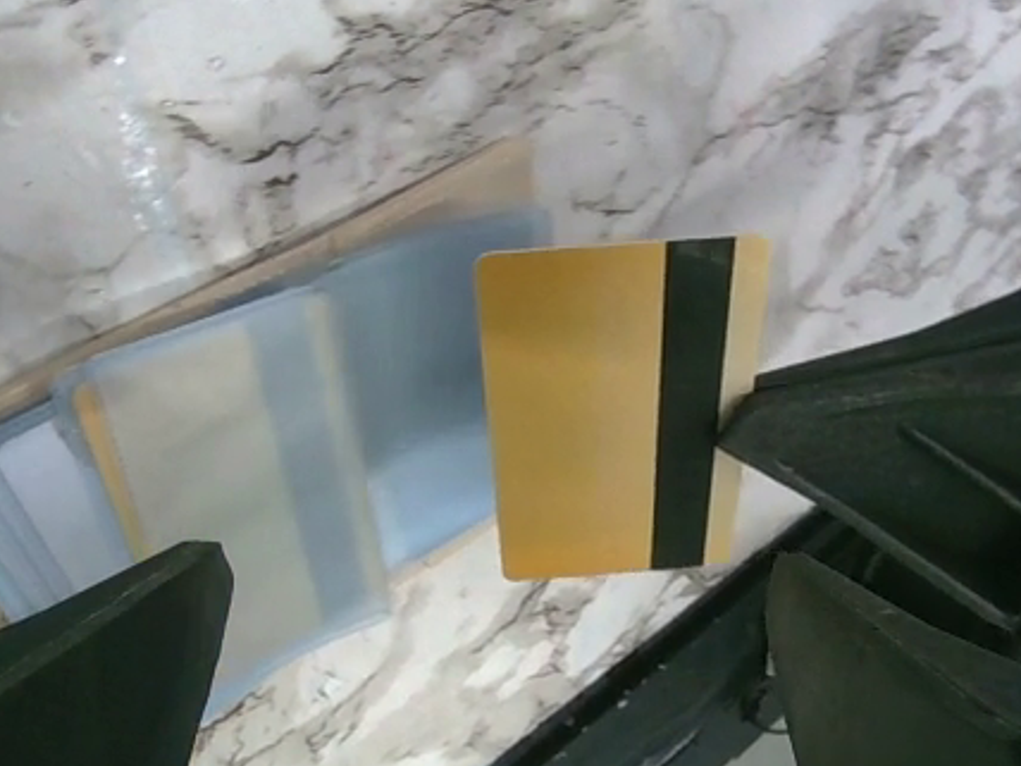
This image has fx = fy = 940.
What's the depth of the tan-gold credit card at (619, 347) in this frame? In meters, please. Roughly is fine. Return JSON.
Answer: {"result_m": 0.18}
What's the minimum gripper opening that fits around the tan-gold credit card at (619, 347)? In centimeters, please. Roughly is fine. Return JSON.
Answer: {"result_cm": 5}
